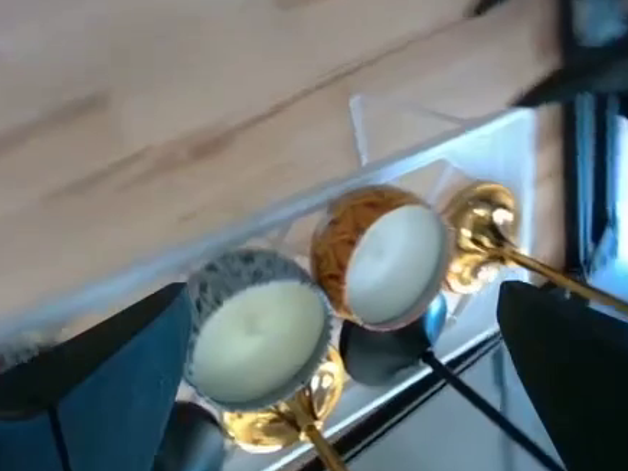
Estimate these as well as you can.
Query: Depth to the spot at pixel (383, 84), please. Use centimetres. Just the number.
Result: 37.8
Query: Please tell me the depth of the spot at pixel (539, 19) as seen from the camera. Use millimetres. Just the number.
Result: 442
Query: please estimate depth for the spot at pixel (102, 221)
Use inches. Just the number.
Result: 12.1
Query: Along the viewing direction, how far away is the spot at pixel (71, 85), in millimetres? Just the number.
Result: 273
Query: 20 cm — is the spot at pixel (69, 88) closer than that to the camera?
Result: Nope.
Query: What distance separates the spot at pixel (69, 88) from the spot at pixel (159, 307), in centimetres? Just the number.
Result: 23.7
